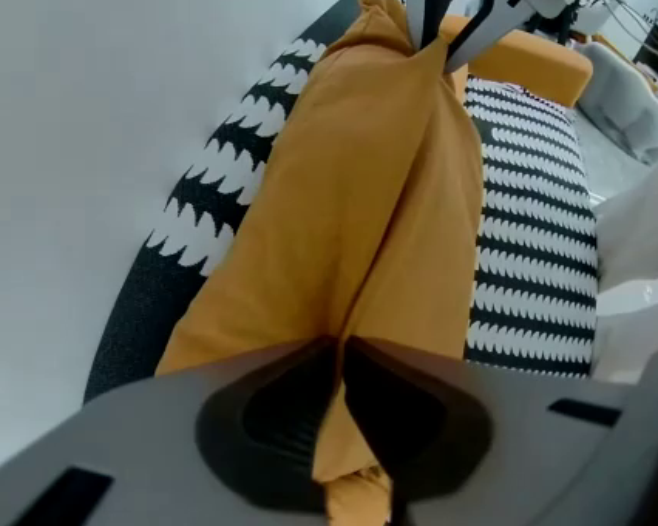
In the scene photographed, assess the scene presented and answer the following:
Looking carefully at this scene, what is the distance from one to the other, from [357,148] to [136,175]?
17.4 centimetres

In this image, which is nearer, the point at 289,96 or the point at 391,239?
the point at 391,239

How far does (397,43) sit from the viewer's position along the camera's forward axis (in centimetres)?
14.5

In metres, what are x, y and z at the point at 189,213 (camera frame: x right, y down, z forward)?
(-0.119, -0.039, 0.178)

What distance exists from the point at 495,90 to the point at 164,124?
788 millimetres

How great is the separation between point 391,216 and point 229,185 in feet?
0.47

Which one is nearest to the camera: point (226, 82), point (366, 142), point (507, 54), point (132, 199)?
point (366, 142)

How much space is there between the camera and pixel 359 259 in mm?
124

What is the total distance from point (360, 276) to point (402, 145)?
0.08 m

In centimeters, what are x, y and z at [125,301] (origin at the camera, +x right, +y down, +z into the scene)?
(-16.9, 3.9, 16.2)

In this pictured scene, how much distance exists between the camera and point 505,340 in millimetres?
358

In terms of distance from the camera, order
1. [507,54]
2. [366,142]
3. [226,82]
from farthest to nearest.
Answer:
[507,54] > [226,82] > [366,142]

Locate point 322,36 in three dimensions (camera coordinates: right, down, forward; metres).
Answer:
(-0.012, -0.314, 0.233)

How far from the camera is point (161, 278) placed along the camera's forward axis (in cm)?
16.9

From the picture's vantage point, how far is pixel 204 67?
0.503 ft

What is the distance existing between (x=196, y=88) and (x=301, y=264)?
0.630 feet

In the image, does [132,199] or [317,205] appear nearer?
[317,205]

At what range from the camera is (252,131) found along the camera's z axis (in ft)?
0.64

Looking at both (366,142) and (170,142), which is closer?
(366,142)

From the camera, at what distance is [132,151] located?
13.6 cm

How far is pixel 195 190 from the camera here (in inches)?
7.13

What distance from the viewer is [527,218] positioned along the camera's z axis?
1.295ft

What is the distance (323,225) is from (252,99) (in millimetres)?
184
